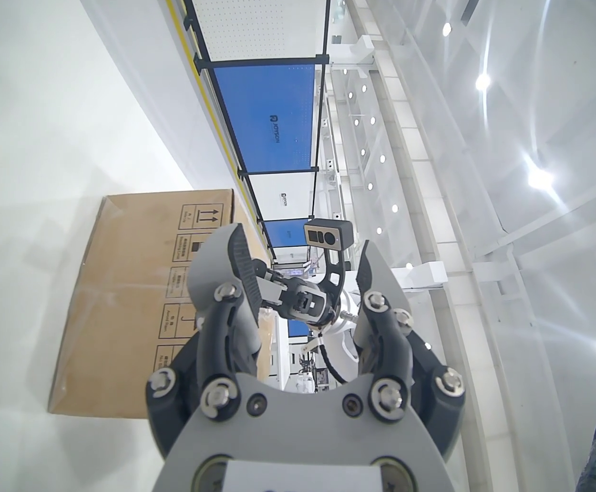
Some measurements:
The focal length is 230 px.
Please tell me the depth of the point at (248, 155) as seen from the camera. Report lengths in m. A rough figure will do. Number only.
2.98
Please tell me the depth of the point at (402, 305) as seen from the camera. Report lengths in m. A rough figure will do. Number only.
0.09
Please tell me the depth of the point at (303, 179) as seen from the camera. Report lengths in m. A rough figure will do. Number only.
3.42
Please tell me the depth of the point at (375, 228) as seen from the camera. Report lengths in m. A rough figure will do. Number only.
8.15
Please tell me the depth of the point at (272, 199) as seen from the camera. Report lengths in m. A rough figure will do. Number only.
3.87
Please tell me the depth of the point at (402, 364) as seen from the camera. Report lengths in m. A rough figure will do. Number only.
0.07
